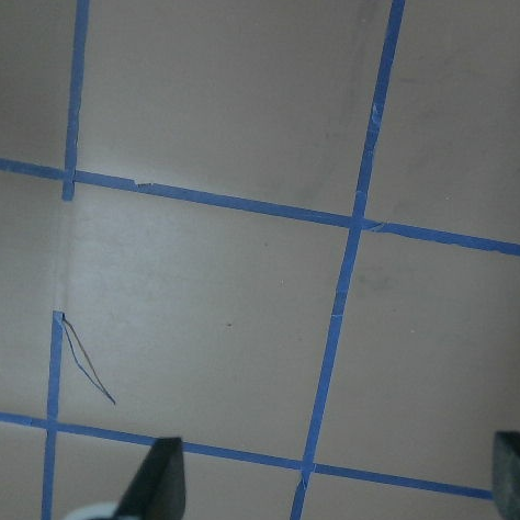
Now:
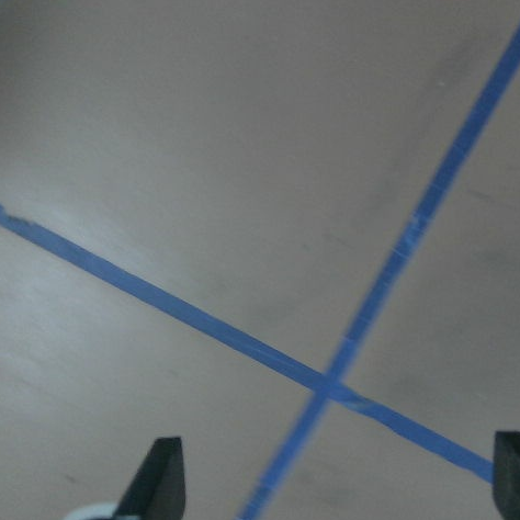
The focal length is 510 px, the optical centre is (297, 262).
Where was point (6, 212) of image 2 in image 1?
[136, 183]
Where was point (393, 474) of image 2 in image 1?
[409, 260]
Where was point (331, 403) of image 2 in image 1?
[362, 231]
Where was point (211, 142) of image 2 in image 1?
[242, 101]
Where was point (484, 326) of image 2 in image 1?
[435, 156]
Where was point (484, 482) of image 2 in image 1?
[463, 247]
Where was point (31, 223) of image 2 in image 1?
[153, 185]
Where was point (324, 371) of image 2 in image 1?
[351, 214]
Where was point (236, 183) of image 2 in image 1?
[265, 121]
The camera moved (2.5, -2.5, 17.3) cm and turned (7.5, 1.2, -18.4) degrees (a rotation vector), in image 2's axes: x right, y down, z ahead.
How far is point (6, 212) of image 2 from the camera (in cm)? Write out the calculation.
Same point in image 1: (136, 183)
Lens distortion: small
With the camera's turn undone = (136, 183) rotated by (-7.5, -1.2, 18.4) degrees = (150, 201)
Shift in x = 150 - 6 = 144 px
Pixels from centre = 150 - 297 = -147 px
Depth = (focal length * move right - pixels from centre * move ahead) / shift = (510 * 2.5 - (-147) * 17.3) / 144 = (1275 - (-2543.1)) / 144 = 3818.1 / 144 = 26.5 cm
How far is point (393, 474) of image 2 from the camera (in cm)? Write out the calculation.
Same point in image 1: (409, 260)
Lens distortion: small
With the camera's turn undone = (409, 260) rotated by (-7.5, -1.2, 18.4) degrees = (384, 360)
Shift in y = 360 - 474 = -114 px
Pixels from centre = 360 - 262 = 98 px
Depth = (focal length * move down - pixels from centre * move ahead) / shift = (510 * (-2.5) - 98 * 17.3) / (-114) = (-1275 - 1695.4) / (-114) = -2970.4 / (-114) = 26.1 cm
